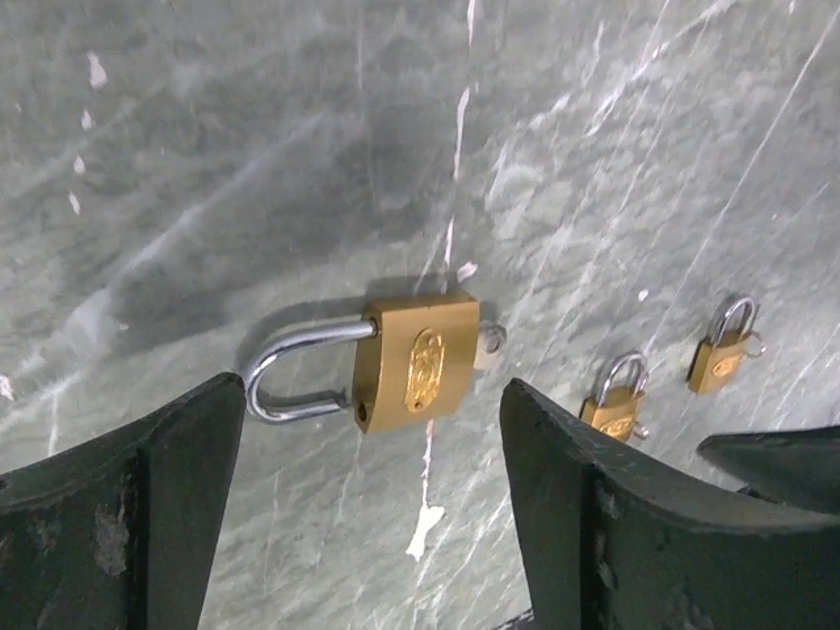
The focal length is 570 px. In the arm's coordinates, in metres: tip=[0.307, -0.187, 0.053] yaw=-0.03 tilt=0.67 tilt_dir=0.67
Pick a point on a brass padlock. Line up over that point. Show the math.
Brass padlock: at (609, 412)
Where the gripper would land: (307, 321)
Offset right in the image ≈ 0.153 m
Offset up in the image ≈ -0.086 m
Image right, in the arm's axes = (cos(yaw), sin(yaw)) = (cos(-0.03), sin(-0.03)) = (1.000, -0.030)
Image up, in the arm's axes = (-sin(yaw), cos(yaw)) = (0.030, 1.000)
Move = offset right × image right + offset up × image up = 0.153 × (1.000, -0.030) + (-0.086) × (0.030, 1.000) = (0.150, -0.091) m
Goal = tip + move = (0.307, -0.187) + (0.150, -0.091) = (0.457, -0.278) m
Distance to move = √(0.150² + (-0.091)²) = 0.175 m
Already lined up (within 0.02 m)? 0.175 ≥ 0.02, so no
